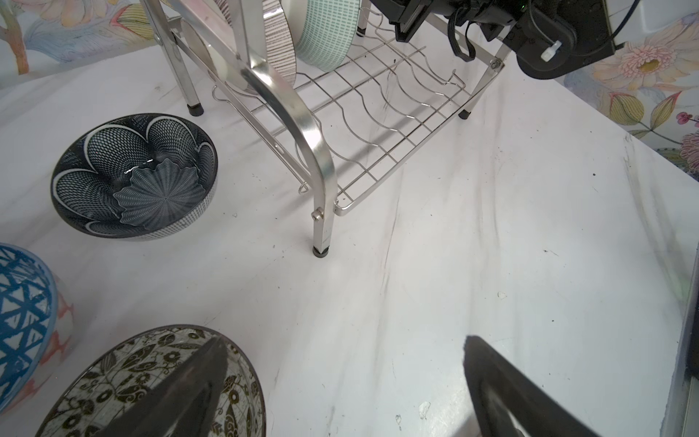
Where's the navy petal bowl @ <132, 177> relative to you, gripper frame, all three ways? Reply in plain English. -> About 203 mm left, 10 mm up and 166 mm forward.
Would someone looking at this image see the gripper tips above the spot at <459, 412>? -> Yep.
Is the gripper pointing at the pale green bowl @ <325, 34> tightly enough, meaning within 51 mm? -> Nope.
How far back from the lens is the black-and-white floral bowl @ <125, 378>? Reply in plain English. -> It's roughly 162 mm from the lens.
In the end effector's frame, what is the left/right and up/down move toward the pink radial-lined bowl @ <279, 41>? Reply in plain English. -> Aligning the claw with the pink radial-lined bowl @ <279, 41> in the gripper's frame takes 51 mm left and 114 mm up.
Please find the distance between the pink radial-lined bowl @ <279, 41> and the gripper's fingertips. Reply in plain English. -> Estimated at 217 mm.
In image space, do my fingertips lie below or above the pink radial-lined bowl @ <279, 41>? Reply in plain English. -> In the camera image, the fingertips are below the pink radial-lined bowl @ <279, 41>.
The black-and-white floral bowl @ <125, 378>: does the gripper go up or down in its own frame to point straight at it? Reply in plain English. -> In the gripper's own frame, pointing straight at the black-and-white floral bowl @ <125, 378> requires the gripper to move down.
